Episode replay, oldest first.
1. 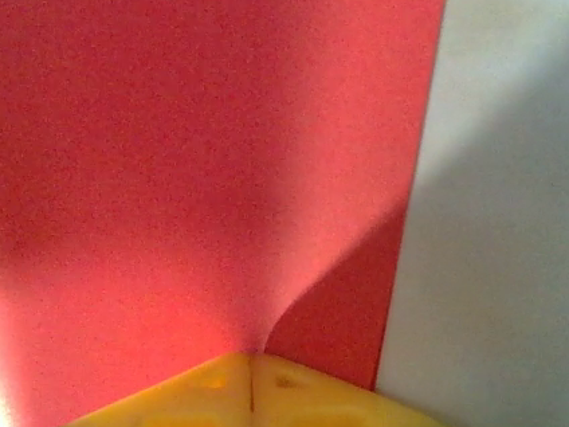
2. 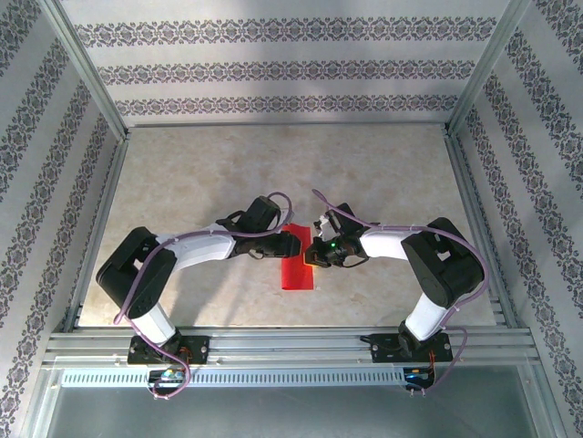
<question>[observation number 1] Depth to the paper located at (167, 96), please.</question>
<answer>About 3.3 inches.</answer>
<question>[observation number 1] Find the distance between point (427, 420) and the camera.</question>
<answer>About 2.8 inches.</answer>
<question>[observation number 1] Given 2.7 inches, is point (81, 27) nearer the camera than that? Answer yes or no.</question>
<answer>No.</answer>
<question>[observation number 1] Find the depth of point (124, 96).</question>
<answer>About 3.5 inches.</answer>
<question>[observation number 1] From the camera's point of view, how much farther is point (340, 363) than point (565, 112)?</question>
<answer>About 1.1 inches.</answer>
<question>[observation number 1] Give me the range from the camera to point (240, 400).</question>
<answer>About 2.9 inches.</answer>
